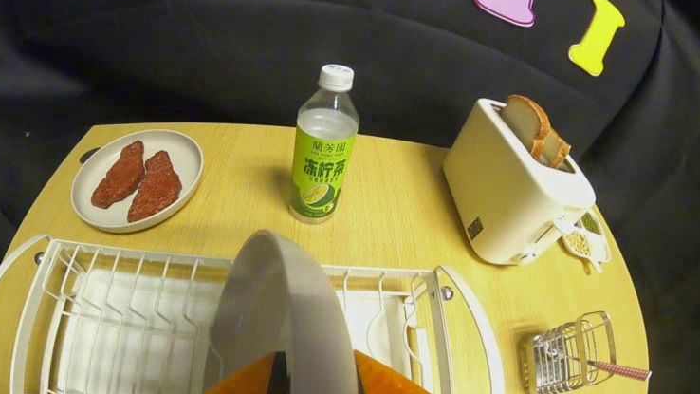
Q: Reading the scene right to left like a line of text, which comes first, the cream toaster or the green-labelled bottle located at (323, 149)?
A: the cream toaster
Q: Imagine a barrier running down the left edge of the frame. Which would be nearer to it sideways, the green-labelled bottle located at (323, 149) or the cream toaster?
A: the green-labelled bottle
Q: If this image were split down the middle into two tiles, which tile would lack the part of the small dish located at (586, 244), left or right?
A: left
